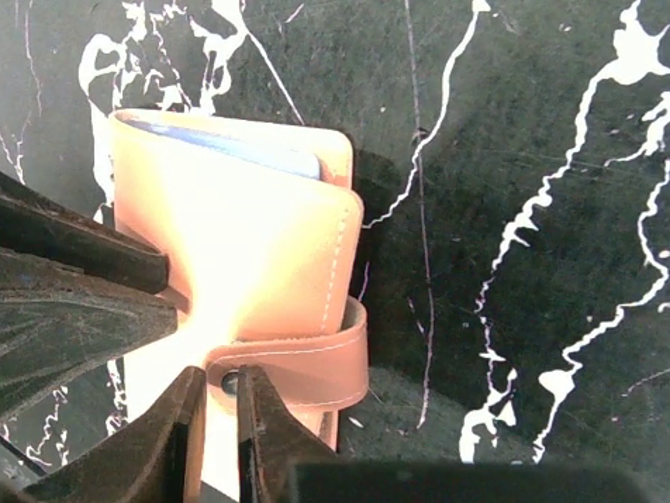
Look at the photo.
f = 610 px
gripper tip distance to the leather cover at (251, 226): 1.5 inches
